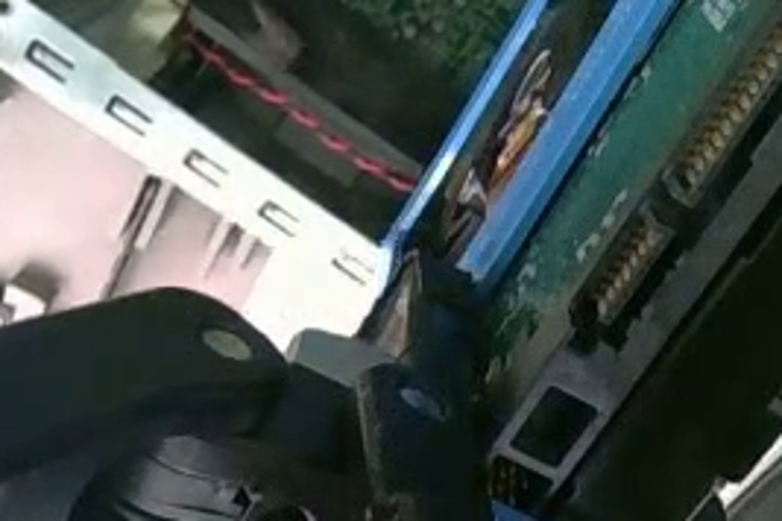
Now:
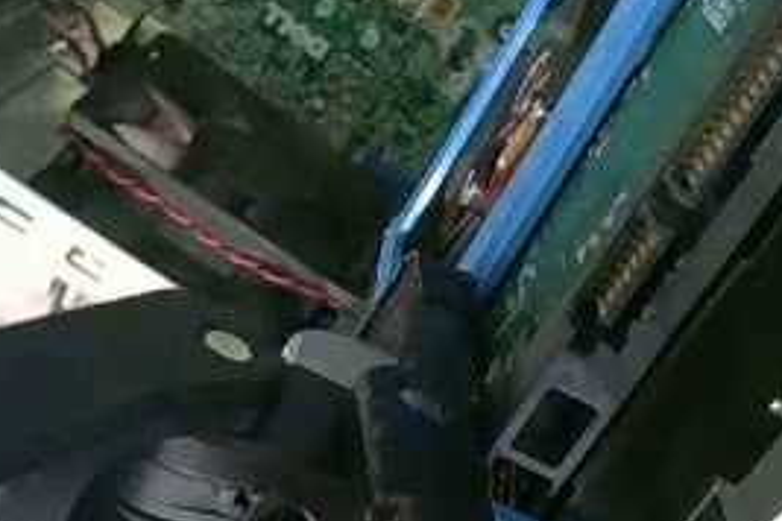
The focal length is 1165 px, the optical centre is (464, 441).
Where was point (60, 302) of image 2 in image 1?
[130, 247]
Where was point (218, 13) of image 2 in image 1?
out of view
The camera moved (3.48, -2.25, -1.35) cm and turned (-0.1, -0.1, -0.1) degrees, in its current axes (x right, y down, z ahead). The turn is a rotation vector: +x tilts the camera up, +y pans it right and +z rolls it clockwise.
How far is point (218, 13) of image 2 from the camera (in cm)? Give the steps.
Same point in image 1: out of view, so can't triangulate
Estimated depth ~ 41.9 cm
